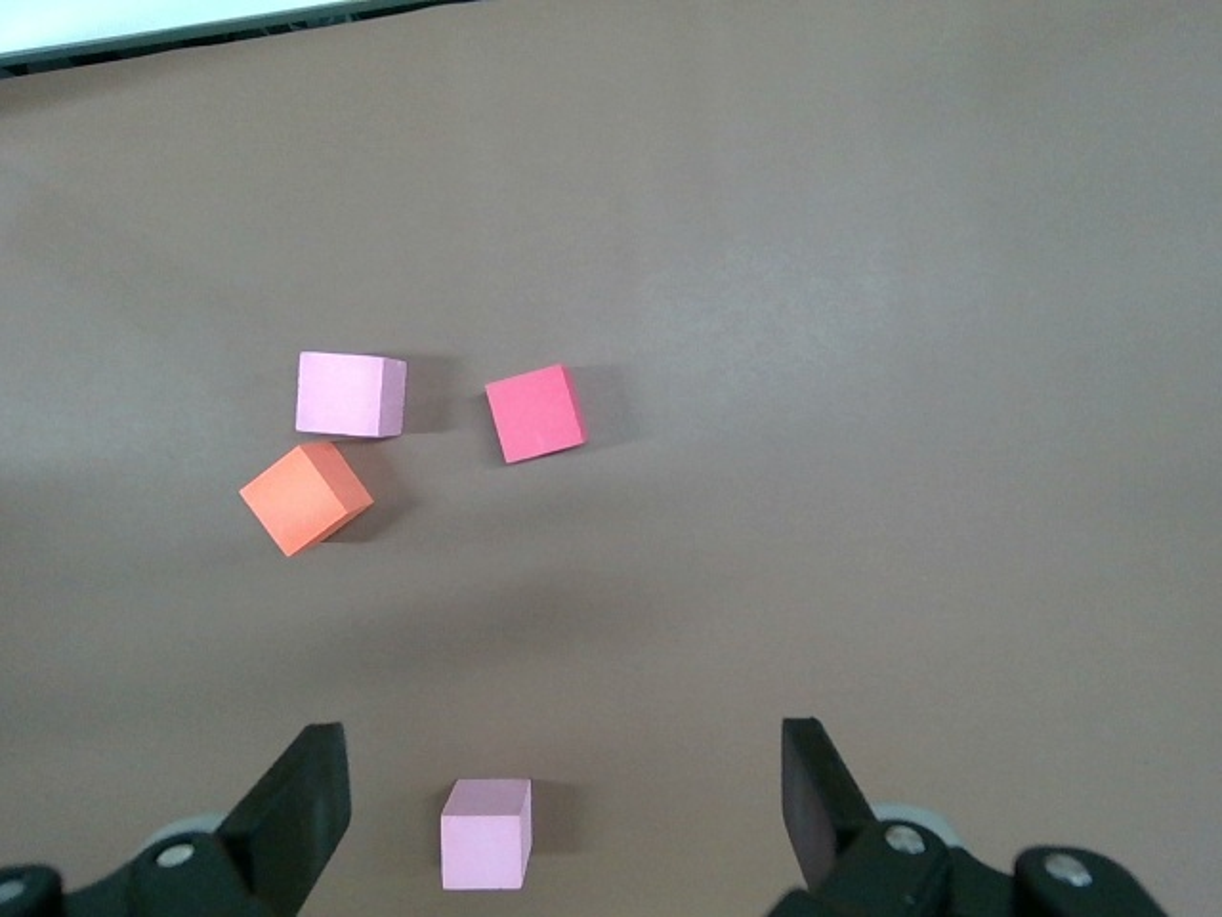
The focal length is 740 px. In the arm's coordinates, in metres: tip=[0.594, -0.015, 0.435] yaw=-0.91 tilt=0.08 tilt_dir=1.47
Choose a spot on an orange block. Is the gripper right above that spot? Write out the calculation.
Orange block: at (308, 495)
Going straight down, the gripper lands at: (627, 500)
Error right in the picture ≈ -0.235 m
Error up in the picture ≈ 0.012 m
Picture right, in the arm's axes = (cos(yaw), sin(yaw)) = (cos(-0.91), sin(-0.91)) = (0.614, -0.790)
Picture up, in the arm's axes = (-sin(yaw), cos(yaw)) = (0.790, 0.614)
Move = error right * picture right + error up * picture up = -0.235 * (0.614, -0.790) + 0.012 * (0.790, 0.614) = (-0.135, 0.193) m
Goal = tip + move = (0.594, -0.015) + (-0.135, 0.193) = (0.459, 0.178) m
Distance to move = sqrt((-0.135)^2 + 0.193^2) = 0.236 m
Lined up (within 0.02 m)? 0.236 >= 0.02, so no
